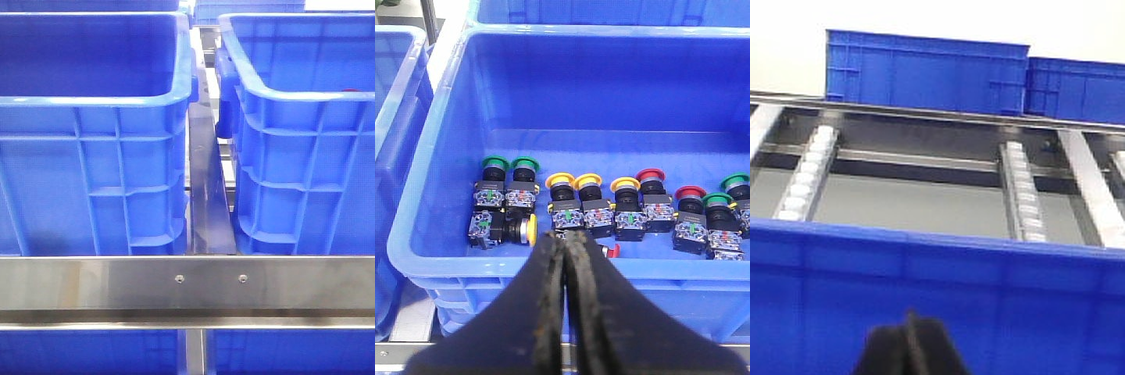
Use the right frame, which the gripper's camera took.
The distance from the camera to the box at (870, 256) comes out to 48.9 centimetres.
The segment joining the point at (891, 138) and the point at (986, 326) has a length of 69.2 centimetres.
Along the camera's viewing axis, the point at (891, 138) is 117.1 centimetres out.
